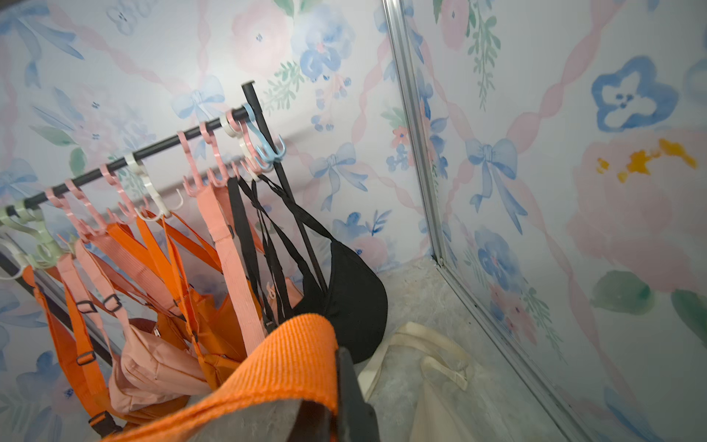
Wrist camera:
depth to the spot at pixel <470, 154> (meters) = 0.496
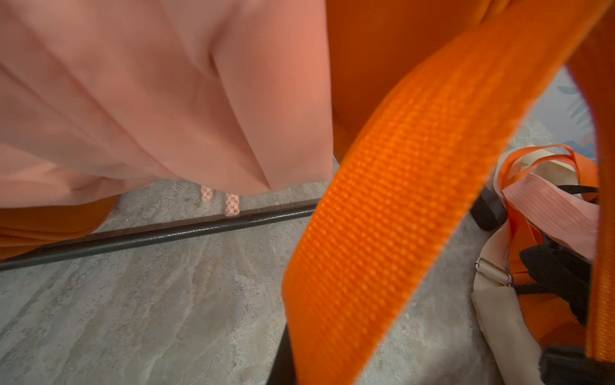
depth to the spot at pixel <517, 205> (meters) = 0.262
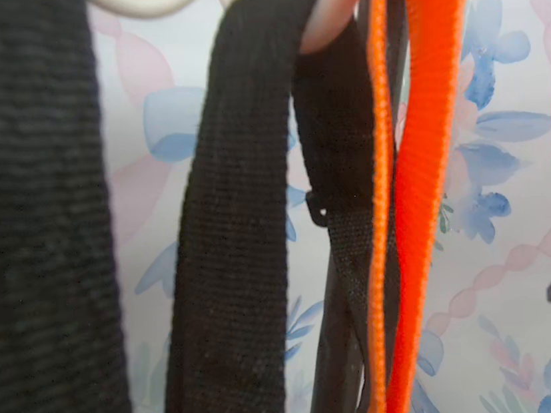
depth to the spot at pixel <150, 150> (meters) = 0.353
